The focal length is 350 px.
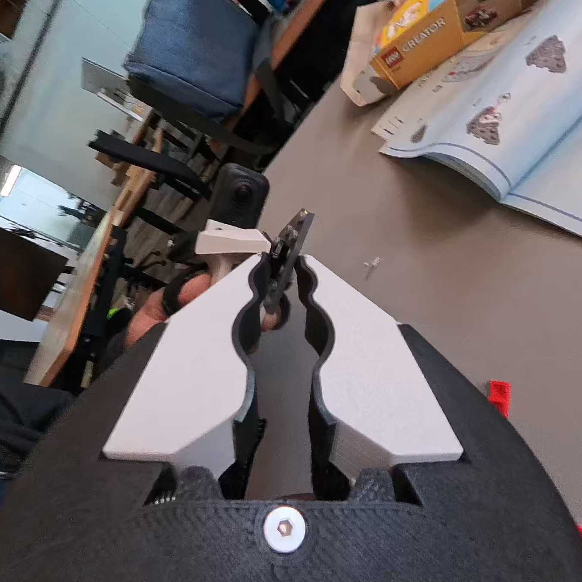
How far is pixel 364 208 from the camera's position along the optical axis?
0.316m

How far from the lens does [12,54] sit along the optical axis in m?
4.883

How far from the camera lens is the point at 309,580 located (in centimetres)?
4.6

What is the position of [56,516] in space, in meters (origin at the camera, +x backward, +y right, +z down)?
(-0.054, -0.037, 0.035)

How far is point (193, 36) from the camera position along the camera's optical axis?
82.6 centimetres

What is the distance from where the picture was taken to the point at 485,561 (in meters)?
0.048

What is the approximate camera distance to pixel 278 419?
0.283 m

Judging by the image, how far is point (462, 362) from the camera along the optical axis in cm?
19.5

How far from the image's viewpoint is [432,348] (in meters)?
0.090

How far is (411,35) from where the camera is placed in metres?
0.303

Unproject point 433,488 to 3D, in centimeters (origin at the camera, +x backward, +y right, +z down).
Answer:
(-6.0, 2.4, 3.4)

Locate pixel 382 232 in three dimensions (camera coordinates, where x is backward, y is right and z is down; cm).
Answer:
(-28.6, 7.4, -4.8)
